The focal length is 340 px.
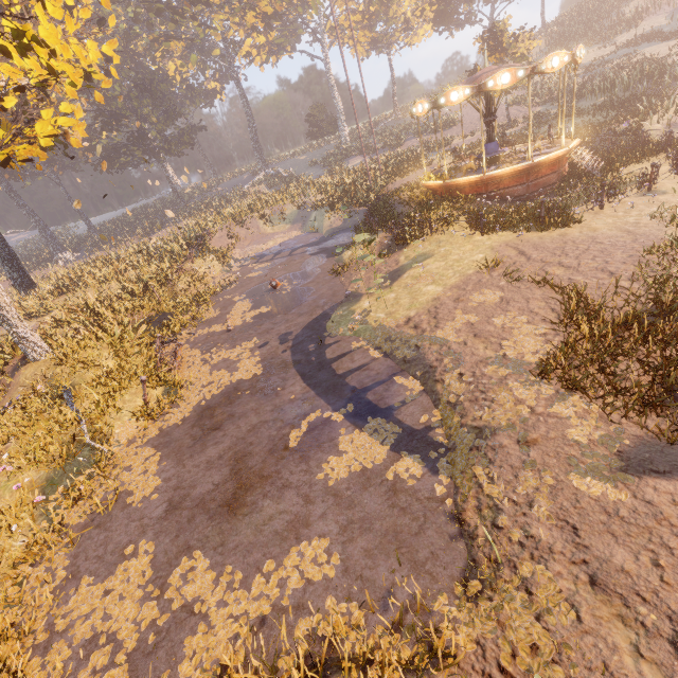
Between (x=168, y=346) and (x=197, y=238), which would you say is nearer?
(x=168, y=346)

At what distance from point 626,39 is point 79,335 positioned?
182ft

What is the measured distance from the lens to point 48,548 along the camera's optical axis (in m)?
6.67

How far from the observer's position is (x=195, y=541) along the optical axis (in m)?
5.88

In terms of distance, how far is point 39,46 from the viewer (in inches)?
310

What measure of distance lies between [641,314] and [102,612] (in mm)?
10590

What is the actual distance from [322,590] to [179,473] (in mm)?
4326

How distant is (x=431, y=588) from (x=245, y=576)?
9.02ft

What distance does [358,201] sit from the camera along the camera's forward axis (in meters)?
24.7

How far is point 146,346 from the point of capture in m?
13.8

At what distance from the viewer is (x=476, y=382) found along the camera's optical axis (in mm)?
6609

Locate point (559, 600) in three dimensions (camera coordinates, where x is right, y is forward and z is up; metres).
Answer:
(2.36, 3.62, -2.79)

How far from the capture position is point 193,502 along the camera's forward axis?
663cm

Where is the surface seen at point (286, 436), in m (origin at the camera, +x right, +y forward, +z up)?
(-1.15, 7.45, -2.15)

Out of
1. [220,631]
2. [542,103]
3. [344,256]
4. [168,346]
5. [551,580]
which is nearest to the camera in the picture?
[551,580]

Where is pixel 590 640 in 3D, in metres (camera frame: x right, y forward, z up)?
(2.45, 3.30, -2.94)

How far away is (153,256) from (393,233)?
62.8ft

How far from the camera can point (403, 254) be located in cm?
1409

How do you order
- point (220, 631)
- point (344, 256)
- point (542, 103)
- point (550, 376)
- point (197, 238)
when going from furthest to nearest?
point (542, 103) → point (197, 238) → point (344, 256) → point (550, 376) → point (220, 631)

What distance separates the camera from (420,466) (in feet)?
19.2

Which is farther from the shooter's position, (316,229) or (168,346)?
(316,229)

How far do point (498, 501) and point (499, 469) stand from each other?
503 mm

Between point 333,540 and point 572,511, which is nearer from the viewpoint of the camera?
point 572,511
